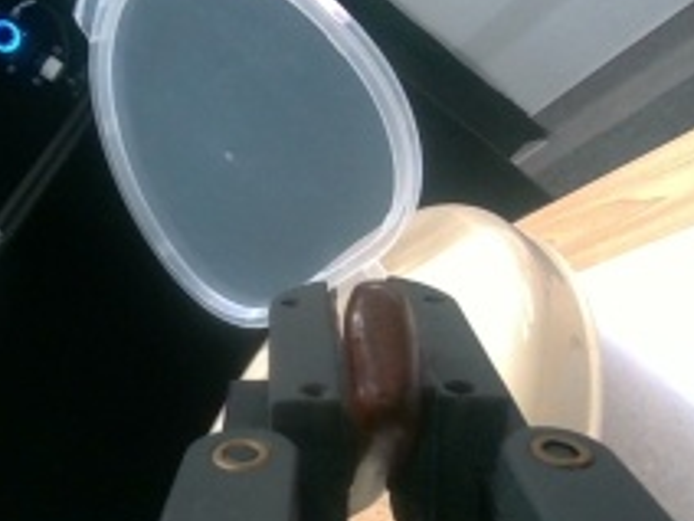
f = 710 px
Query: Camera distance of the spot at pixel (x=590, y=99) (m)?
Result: 2.02 metres
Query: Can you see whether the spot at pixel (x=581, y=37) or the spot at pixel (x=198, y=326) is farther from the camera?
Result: The spot at pixel (x=581, y=37)
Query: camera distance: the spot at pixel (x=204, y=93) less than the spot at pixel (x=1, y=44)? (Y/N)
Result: Y
